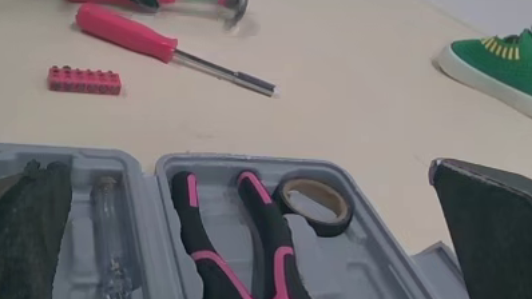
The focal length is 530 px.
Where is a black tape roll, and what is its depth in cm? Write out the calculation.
Pixel: (326, 195)
Opposite edges: (281, 181), (346, 225)
Size in pixels = √((346 - 281)² + (225 - 181)²) = 78 px
True size ≈ 4.4 cm
Distance from the camera = focal length × true size / size in pixels = 530 × 4.4 / 78 = 29.9 cm
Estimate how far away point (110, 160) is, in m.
0.277
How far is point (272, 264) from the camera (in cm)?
24.4
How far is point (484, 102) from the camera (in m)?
0.552
